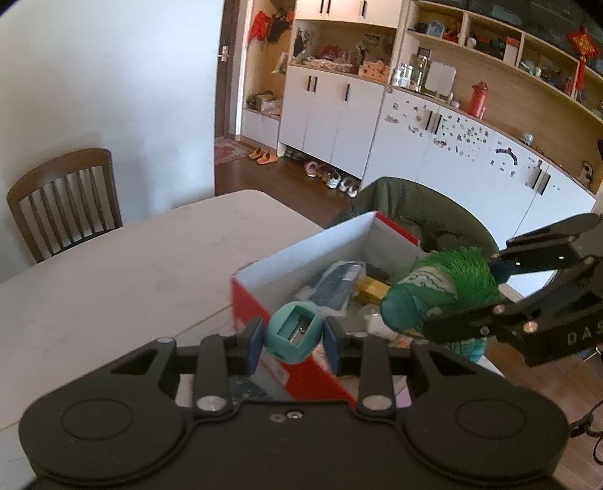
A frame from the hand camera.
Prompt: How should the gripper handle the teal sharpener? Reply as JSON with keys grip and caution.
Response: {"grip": "hold it by opposite sides of the round body with light, even force", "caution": "don't squeeze hard, the curved sides could slip out"}

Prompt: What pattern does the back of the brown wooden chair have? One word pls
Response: Slatted

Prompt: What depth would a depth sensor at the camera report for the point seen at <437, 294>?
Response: 151 mm.

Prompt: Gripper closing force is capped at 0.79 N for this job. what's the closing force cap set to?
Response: The closing force cap is 0.79 N.

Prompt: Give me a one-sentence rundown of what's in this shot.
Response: A black gripper holds a round teal pencil sharpener over a red and white box of assorted items on a table, with another robot arm at the right and white cabinets and shelves in the background.

